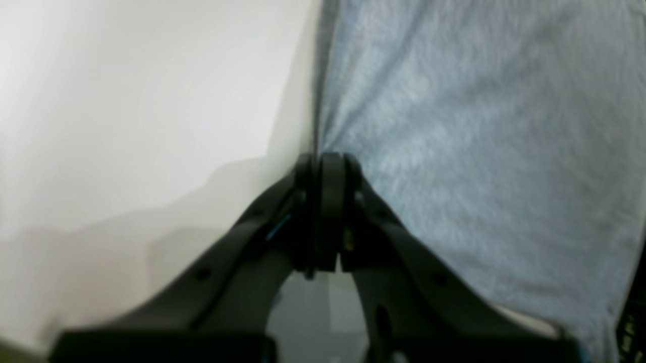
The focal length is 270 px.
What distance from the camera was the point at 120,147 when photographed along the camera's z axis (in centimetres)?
10.6

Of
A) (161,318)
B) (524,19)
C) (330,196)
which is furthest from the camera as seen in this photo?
(524,19)

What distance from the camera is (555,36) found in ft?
0.600

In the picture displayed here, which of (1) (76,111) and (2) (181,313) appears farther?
(1) (76,111)

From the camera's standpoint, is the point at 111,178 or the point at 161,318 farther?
the point at 111,178

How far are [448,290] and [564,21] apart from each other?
0.229m

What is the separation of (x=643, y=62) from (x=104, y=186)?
36.1cm

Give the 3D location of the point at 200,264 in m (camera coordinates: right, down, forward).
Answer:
(-0.030, 0.019, 0.064)

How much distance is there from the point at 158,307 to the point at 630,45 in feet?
1.090

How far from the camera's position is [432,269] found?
0.065 metres

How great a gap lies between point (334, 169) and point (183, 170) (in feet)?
0.219

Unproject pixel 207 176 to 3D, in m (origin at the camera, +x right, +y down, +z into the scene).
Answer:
(-0.054, -0.004, 0.122)

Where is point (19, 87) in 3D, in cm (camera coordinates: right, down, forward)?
(-10.4, -3.3, 9.0)

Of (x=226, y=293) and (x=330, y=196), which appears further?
(x=330, y=196)

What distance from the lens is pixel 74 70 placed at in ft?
0.315

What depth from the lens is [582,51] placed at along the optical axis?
0.192 m

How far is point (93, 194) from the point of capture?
10.4 cm

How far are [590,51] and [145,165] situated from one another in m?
0.290

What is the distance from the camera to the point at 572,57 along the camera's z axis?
18.9 centimetres

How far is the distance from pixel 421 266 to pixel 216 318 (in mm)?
46

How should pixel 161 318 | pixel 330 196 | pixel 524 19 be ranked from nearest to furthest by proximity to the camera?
pixel 161 318 < pixel 330 196 < pixel 524 19

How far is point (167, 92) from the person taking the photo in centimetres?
11.0

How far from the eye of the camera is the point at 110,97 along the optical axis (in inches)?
4.02
